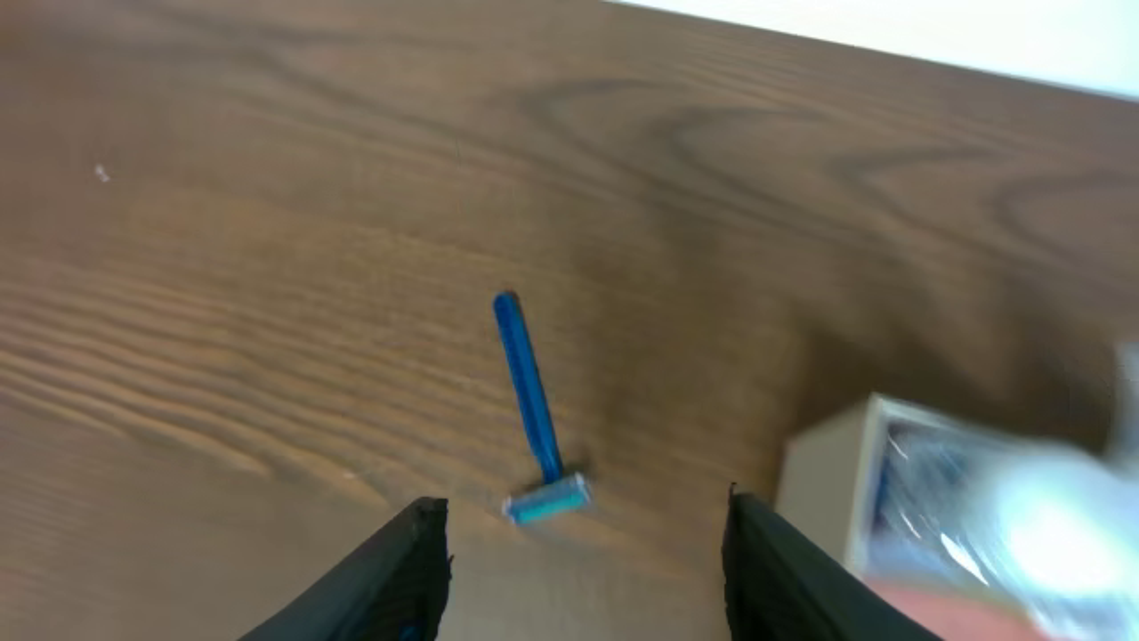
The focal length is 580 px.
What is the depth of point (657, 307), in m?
0.32
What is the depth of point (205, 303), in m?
0.31
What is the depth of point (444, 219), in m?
0.33
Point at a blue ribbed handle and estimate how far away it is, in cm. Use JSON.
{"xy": [508, 310], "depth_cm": 31.0}
